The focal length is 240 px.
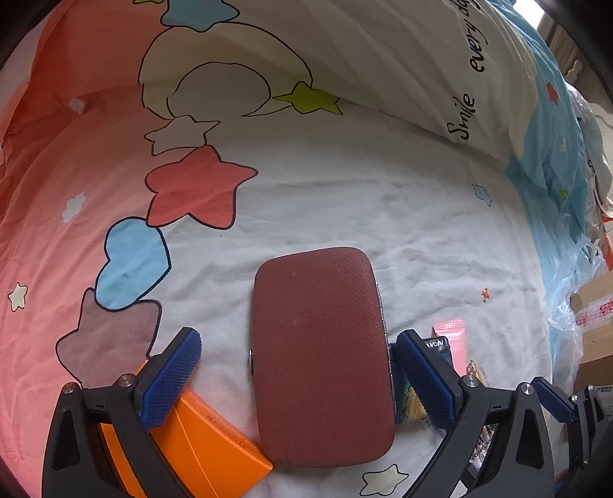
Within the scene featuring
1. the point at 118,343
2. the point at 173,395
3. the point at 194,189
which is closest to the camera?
the point at 173,395

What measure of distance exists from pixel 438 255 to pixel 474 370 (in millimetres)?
92

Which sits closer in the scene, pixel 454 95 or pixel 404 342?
pixel 404 342

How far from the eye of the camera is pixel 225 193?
0.489 ft

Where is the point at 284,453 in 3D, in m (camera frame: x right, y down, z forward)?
(-0.009, 0.092, 0.077)

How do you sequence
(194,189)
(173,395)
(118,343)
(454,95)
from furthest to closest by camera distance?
(454,95) → (194,189) → (118,343) → (173,395)

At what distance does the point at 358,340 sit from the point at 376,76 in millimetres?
218

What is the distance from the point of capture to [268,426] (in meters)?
0.09

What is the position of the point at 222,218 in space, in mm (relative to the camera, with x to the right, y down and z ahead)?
(-52, -19, 141)

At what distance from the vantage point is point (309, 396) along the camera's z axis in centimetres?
8.8

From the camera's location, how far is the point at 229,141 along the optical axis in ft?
0.56

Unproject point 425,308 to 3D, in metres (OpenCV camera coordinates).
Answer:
(0.079, 0.038, 0.140)

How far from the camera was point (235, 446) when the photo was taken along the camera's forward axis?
73mm

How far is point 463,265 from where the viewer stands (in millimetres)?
161

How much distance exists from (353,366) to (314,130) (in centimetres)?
18.4

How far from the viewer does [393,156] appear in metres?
0.20

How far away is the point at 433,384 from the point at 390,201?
0.13 m

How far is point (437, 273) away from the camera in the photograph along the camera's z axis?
0.15 m

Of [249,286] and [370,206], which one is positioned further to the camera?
[370,206]

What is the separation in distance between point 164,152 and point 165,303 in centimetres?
12.4

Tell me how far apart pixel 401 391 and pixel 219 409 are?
0.09 meters

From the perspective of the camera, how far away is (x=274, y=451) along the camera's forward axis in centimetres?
7.8

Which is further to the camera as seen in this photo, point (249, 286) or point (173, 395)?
point (249, 286)
